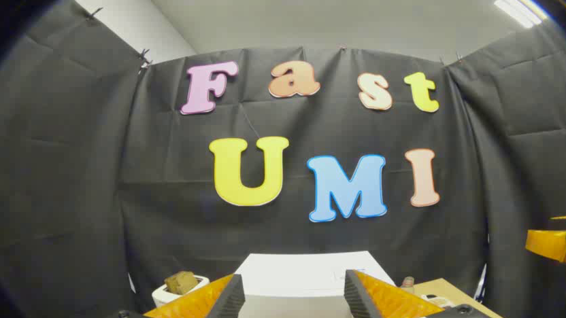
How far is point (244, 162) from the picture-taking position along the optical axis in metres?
0.99

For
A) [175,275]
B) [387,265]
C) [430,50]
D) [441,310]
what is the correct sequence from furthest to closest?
[430,50]
[387,265]
[175,275]
[441,310]

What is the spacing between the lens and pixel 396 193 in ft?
3.13

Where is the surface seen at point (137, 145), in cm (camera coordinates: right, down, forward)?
(-74.4, -10.0, 93.5)

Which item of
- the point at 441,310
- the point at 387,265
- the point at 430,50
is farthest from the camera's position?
the point at 430,50

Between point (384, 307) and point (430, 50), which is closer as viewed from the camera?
point (384, 307)

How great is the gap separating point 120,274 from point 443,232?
1713mm

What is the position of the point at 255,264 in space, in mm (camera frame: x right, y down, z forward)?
(-96, 396, 638)

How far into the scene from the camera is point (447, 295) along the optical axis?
520mm

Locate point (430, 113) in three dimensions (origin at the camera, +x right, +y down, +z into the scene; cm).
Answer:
(88.1, -33.5, 106.5)

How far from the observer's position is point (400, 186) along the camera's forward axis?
961mm

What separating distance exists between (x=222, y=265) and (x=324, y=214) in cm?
54.6

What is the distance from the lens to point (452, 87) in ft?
3.54

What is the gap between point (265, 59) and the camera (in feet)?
3.80

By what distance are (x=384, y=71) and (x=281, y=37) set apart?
1758 millimetres

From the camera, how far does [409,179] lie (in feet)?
3.17

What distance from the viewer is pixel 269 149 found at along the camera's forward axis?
1.00 m

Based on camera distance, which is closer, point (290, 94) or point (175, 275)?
point (175, 275)

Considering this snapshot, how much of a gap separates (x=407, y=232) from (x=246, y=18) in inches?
111.35

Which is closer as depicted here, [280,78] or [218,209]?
[218,209]

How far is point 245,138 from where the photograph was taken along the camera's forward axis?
1.01 metres

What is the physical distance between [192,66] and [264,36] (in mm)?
1664

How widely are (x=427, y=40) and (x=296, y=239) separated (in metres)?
2.98
